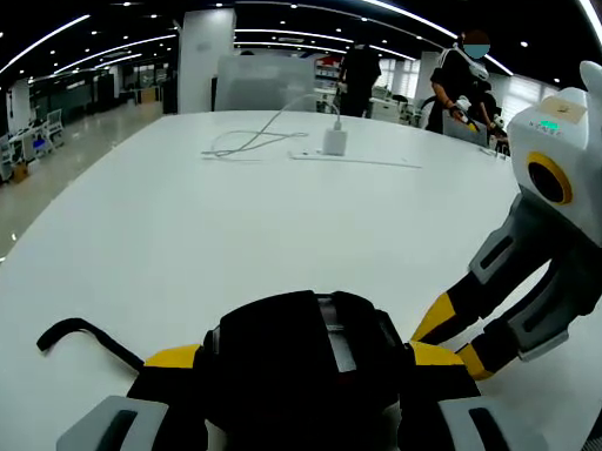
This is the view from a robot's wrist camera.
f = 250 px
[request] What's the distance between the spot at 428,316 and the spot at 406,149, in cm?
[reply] 62.0 cm
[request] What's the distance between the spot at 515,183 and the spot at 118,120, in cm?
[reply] 547.1 cm
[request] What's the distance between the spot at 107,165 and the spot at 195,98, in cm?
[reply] 443.5 cm
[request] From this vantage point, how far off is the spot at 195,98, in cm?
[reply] 390.9 cm
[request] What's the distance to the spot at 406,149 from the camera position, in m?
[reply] 0.651 m
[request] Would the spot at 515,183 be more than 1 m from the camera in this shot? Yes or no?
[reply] no
